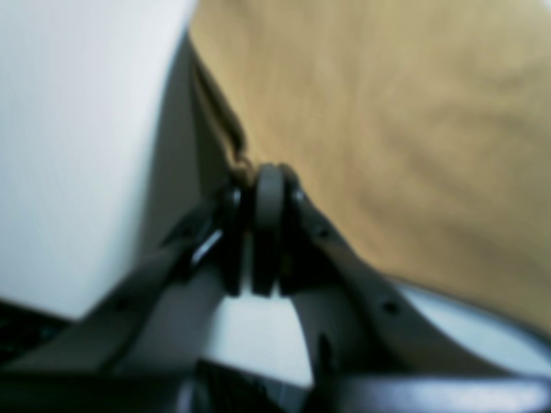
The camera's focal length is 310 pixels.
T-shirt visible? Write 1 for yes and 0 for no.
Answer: 1
